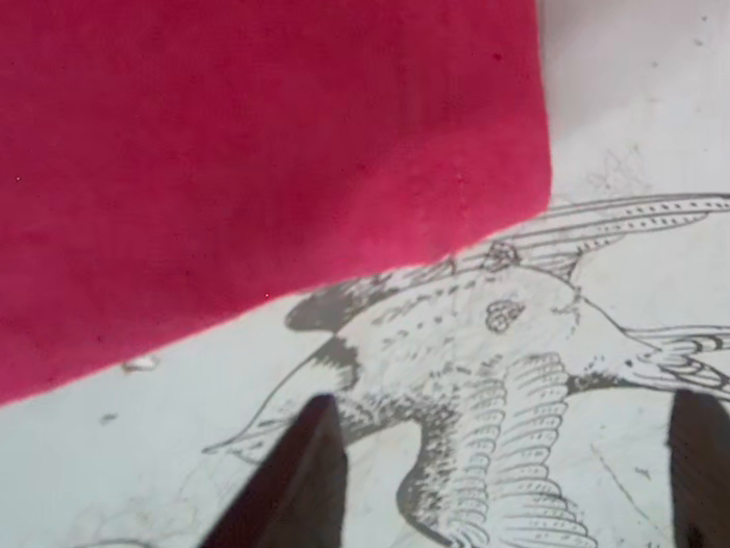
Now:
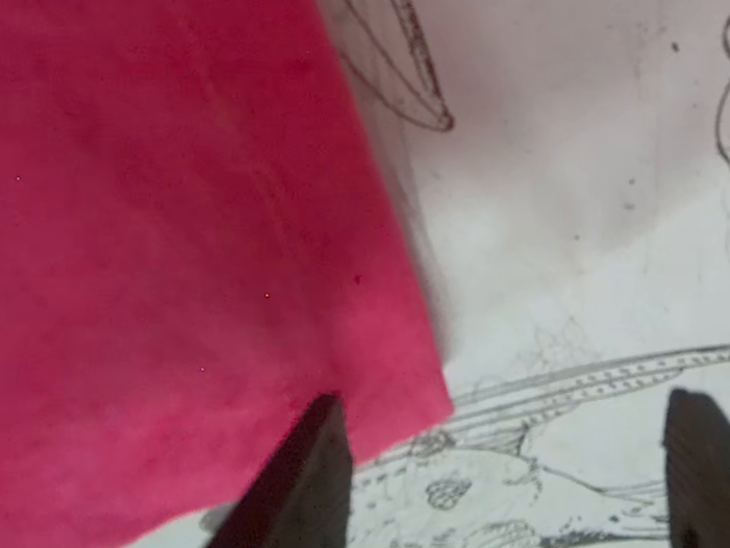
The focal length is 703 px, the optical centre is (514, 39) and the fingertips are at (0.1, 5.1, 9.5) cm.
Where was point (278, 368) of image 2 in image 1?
[413, 140]
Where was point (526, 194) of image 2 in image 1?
[626, 14]
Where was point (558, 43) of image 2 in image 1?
out of view
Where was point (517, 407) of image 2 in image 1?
[576, 231]
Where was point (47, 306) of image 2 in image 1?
[229, 36]
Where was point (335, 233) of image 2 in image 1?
[487, 6]
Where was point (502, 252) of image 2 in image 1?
[597, 68]
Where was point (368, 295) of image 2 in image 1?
[498, 80]
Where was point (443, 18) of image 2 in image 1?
out of view
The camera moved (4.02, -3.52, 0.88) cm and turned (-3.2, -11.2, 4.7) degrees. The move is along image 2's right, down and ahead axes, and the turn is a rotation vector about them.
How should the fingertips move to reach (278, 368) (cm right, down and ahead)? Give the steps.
In image 1: (413, 140)
Lens distortion: small
With the camera's turn undone = (413, 140) rotated by (3.2, 11.2, -4.7) degrees = (558, 102)
Disparity in x = 558 - 278 = 280 px
Pixels from centre = 558 - 514 = 44 px
Depth = (focal length · move right - pixels from centre · move ahead) / disparity = (703 · 4.02 - 44 · 0.88) / 280 = (2826.06 - 38.72) / 280 = 2787.34 / 280 = 10.0 cm
Right of the camera ≈ -3.4 cm
Down from the camera ≈ 4.4 cm
Offset = (right, down, depth) - fingertips = (-3.4, 4.4, 10.0) - (0.1, 5.1, 9.5) = (-3.5, -0.7, 0.5) cm
Between the fingers? maybe
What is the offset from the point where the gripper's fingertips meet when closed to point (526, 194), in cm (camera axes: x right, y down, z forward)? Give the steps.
In image 1: (626, 14)
Lens distortion: small
With the camera's turn undone = (626, 14) rotated by (3.2, 11.2, -4.7) degrees = (770, -43)
Disparity in x = 770 - 526 = 244 px
Pixels from centre = 770 - 514 = 256 px
Depth = (focal length · move right - pixels from centre · move ahead) / disparity = (703 · 4.02 - 256 · 0.88) / 244 = (2826.06 - 225.28) / 244 = 2600.78 / 244 = 10.7 cm
Right of the camera ≈ 0.2 cm
Down from the camera ≈ 2.2 cm
Offset = (right, down, depth) - fingertips = (0.2, 2.2, 10.7) - (0.1, 5.1, 9.5) = (0.1, -2.9, 1.2) cm
Between the fingers? no
